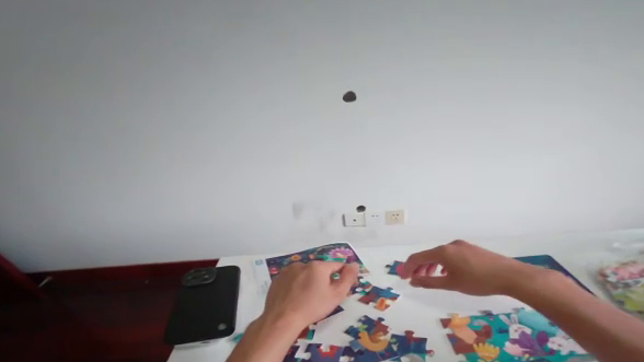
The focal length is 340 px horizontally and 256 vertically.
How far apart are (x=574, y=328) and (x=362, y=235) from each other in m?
1.212

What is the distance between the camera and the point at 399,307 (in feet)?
1.372

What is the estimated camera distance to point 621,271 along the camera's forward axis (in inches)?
16.23

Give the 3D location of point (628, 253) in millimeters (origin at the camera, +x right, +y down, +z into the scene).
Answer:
(471, 141, 464)

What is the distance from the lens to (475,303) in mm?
407

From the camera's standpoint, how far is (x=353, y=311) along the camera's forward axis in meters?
0.419

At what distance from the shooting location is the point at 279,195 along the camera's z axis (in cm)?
147.3

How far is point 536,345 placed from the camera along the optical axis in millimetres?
324

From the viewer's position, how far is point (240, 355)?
290 mm

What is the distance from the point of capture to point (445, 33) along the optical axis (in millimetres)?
1189

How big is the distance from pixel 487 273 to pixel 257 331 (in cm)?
25.1

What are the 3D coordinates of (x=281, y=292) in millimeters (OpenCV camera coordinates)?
(-46, 167, 363)

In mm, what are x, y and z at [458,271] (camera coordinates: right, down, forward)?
(153, 130, 347)

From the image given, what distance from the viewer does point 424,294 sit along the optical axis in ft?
1.442
